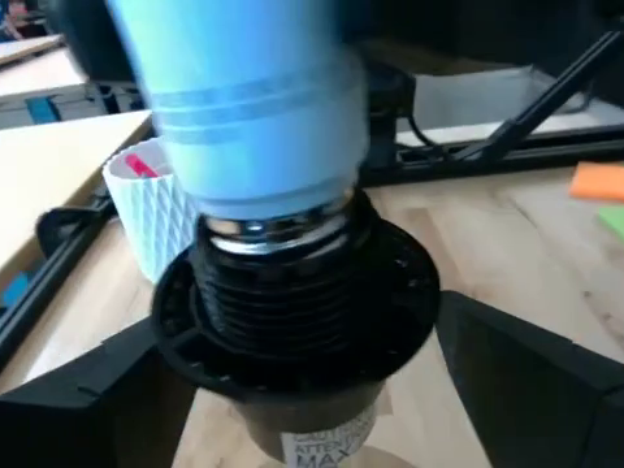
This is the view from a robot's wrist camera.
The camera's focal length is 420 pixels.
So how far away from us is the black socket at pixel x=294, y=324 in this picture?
0.07 metres.
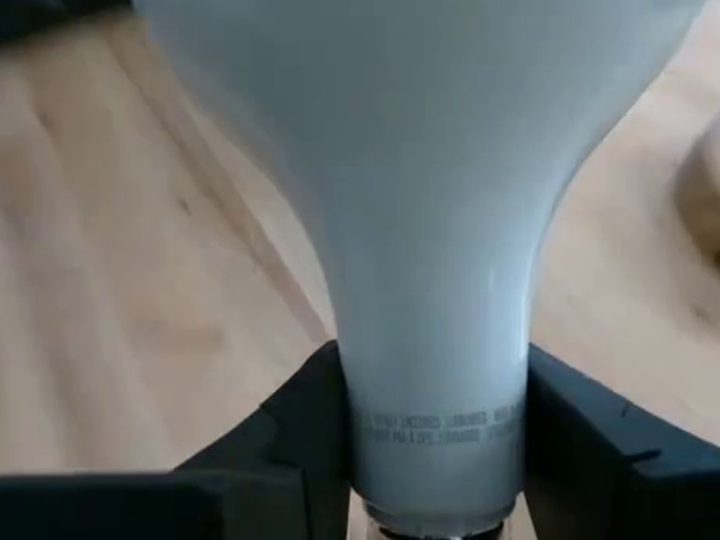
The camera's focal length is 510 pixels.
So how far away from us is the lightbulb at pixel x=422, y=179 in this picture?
0.07 metres.
